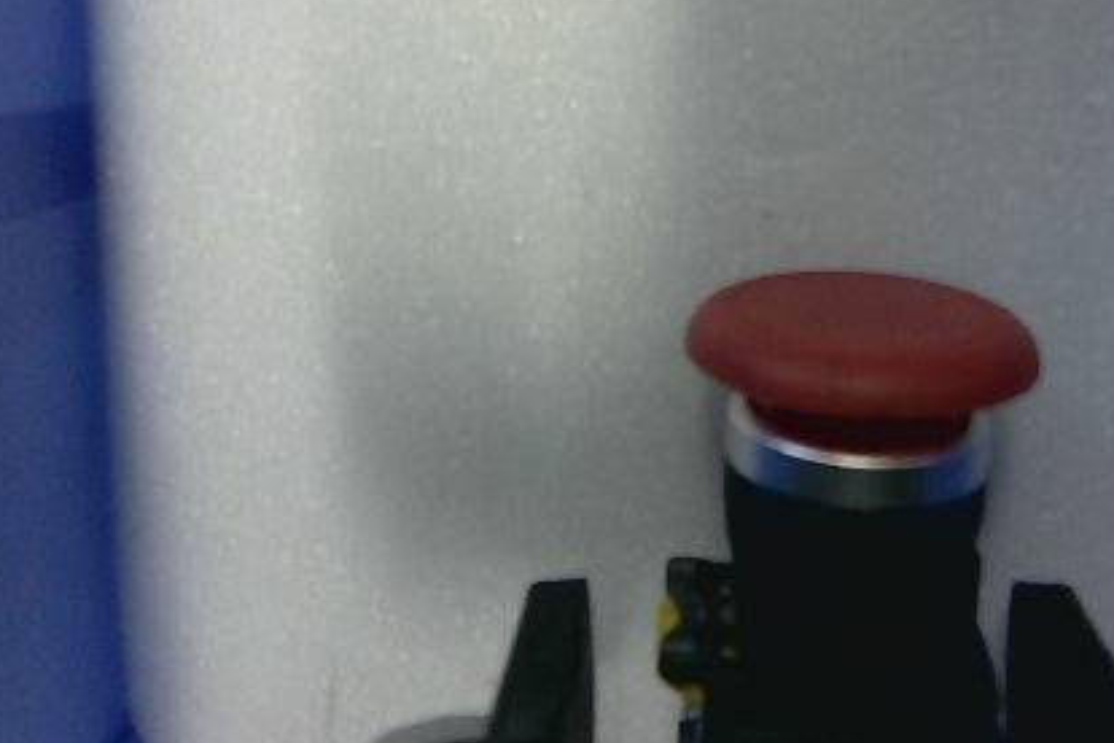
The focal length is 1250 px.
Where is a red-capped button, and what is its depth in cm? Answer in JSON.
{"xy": [848, 356], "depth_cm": 12.7}
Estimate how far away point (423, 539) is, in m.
0.163
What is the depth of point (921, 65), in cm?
15.4
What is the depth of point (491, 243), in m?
0.157
